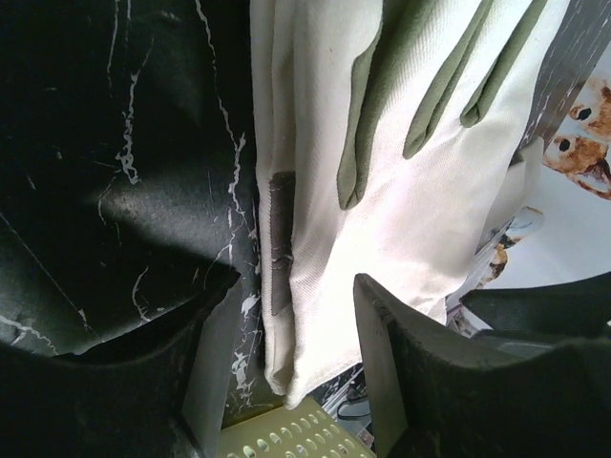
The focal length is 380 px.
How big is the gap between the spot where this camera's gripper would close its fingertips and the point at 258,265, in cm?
1.8

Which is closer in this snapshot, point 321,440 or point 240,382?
point 240,382

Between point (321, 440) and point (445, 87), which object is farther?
point (321, 440)

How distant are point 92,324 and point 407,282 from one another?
0.564 feet

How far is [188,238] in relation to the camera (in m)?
0.119

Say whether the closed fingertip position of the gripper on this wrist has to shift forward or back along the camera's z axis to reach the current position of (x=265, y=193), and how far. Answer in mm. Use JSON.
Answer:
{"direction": "back", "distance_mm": 26}

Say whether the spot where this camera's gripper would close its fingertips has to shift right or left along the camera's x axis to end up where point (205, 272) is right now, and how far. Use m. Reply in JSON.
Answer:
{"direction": "left", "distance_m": 0.033}

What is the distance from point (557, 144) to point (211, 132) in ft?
1.916

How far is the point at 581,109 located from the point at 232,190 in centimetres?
55.4

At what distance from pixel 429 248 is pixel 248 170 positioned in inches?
5.22

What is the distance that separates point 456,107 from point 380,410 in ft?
0.374

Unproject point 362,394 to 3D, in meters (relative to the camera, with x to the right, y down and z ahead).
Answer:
(0.087, 0.220, 0.504)

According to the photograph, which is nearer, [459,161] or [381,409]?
[381,409]

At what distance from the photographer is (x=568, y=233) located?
57.2 cm

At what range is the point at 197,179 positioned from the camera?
0.355ft

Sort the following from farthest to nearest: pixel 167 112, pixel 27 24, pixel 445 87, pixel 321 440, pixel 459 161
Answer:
1. pixel 321 440
2. pixel 459 161
3. pixel 445 87
4. pixel 167 112
5. pixel 27 24

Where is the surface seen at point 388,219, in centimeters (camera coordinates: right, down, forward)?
(4.2, -0.6, 17.5)

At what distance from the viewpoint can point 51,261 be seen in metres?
0.091

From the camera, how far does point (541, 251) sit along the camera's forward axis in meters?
0.621

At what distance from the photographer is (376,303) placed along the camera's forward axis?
0.106 m

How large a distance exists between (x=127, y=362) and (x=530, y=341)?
0.215m

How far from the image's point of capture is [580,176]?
522 mm

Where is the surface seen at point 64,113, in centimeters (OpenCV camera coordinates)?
(-4.7, -2.4, 7.5)

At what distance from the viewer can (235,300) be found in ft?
0.444

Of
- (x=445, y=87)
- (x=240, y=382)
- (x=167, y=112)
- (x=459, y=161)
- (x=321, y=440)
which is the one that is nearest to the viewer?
(x=167, y=112)

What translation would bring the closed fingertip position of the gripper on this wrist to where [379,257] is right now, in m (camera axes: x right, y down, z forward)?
(0.042, -0.006, 0.042)

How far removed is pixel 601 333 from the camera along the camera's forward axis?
234 mm
